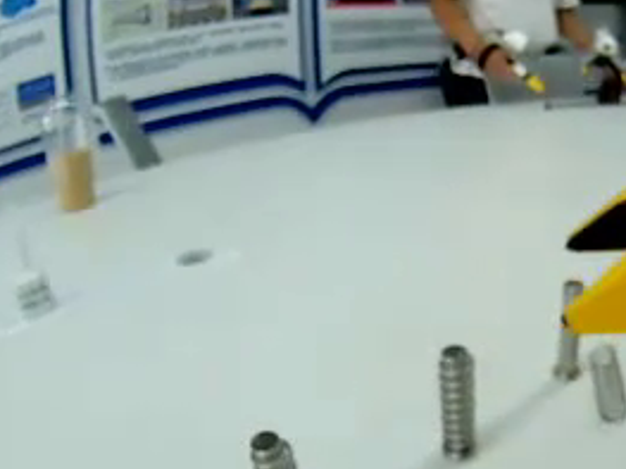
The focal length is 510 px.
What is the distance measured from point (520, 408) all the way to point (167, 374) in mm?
221

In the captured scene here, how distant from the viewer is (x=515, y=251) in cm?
41.3

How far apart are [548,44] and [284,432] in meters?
1.555

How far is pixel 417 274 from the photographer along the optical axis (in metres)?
0.399

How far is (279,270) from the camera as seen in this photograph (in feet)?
1.471

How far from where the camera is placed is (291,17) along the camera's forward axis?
2188 millimetres

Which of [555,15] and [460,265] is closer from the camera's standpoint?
[460,265]

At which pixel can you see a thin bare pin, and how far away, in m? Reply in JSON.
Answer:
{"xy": [567, 353], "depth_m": 0.240}

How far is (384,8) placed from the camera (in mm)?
2337

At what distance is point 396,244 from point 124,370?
26.5cm

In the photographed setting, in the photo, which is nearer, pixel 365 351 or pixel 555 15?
pixel 365 351

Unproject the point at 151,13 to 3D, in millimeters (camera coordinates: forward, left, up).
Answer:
(1926, 744, 903)

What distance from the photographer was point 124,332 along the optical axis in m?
0.381

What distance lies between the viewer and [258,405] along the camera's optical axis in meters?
0.275

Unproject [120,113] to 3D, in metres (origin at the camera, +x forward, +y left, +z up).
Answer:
(1.207, 0.511, 0.301)

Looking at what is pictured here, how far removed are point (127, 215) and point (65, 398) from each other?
1.419 feet

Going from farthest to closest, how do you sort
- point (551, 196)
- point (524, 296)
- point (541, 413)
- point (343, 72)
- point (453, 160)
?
point (343, 72)
point (453, 160)
point (551, 196)
point (524, 296)
point (541, 413)

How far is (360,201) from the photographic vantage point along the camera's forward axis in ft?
1.990
